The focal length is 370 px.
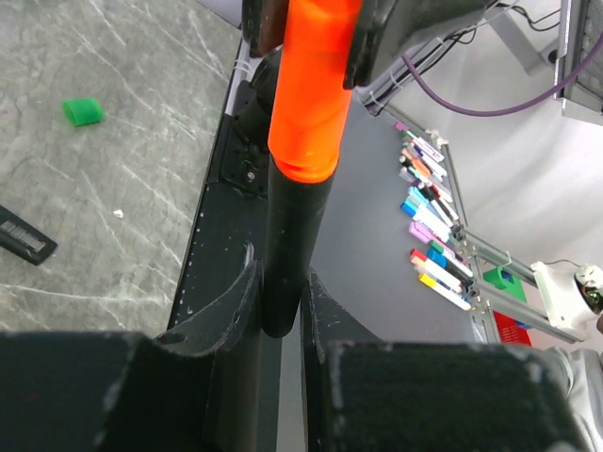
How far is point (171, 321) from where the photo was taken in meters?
0.34

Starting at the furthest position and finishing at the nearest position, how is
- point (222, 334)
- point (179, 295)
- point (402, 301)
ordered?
point (402, 301), point (179, 295), point (222, 334)

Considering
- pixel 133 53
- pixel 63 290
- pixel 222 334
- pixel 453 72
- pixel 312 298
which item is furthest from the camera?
pixel 453 72

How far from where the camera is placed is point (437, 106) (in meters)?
0.91

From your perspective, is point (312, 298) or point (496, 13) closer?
point (312, 298)

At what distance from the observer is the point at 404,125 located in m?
0.82

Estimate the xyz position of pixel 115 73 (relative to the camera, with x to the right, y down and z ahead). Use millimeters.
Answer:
(-219, -183, 432)

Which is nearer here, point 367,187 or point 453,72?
point 367,187

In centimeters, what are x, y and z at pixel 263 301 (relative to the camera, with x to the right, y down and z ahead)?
(-1.0, 2.0, 10.1)

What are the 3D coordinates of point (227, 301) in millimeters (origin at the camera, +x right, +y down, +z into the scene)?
(-20, 20, 100)

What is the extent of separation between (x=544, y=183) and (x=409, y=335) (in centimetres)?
89.1

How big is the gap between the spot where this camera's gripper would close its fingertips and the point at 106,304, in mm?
237

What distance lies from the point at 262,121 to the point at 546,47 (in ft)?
1.79

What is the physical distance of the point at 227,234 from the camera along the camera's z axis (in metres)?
0.42

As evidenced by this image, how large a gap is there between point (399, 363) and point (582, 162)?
131.5 cm

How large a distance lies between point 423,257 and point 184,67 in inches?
18.57

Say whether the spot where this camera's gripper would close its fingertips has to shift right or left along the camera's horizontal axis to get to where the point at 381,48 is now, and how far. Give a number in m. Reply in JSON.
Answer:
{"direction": "right", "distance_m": 0.019}

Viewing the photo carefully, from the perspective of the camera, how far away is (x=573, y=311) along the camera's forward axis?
2.532ft

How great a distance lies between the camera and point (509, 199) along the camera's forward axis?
3.900ft

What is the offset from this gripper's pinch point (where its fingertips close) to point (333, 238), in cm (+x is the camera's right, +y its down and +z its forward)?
(5.2, -0.3, 37.2)

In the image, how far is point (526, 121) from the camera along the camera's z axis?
3.111 feet

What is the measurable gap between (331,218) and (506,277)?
0.49 metres

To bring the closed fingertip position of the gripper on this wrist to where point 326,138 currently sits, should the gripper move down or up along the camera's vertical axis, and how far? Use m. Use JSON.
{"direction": "up", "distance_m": 0.037}

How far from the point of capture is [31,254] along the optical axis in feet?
0.95

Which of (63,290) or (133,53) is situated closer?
(63,290)

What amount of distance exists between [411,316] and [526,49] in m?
0.52

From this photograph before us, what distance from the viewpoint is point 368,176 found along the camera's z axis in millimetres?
651
